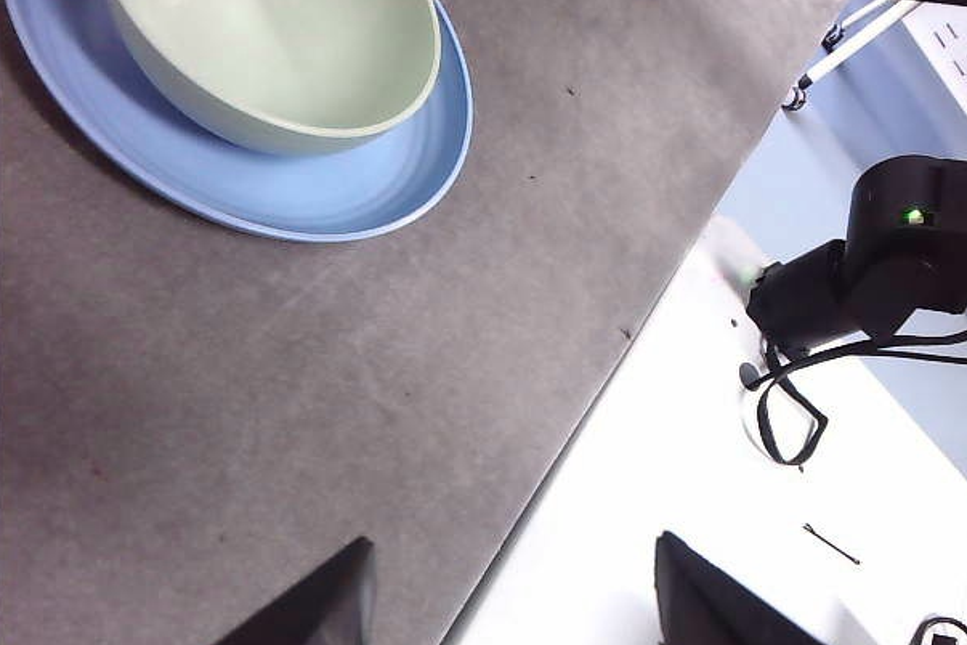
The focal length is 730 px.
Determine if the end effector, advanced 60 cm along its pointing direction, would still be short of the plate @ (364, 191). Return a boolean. false
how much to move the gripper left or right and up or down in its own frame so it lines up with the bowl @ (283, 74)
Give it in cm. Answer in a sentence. The in-plane displacement from the gripper axis to the bowl @ (283, 74) amounts to 11.2 cm to the left and 8.6 cm up.
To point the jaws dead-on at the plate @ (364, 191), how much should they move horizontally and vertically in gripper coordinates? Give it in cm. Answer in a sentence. Move 7.4 cm to the left and 3.4 cm up.
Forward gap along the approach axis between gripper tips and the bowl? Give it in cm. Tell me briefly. 27.0 cm along the approach axis.
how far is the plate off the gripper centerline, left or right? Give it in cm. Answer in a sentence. It's 7.4 cm to the left.
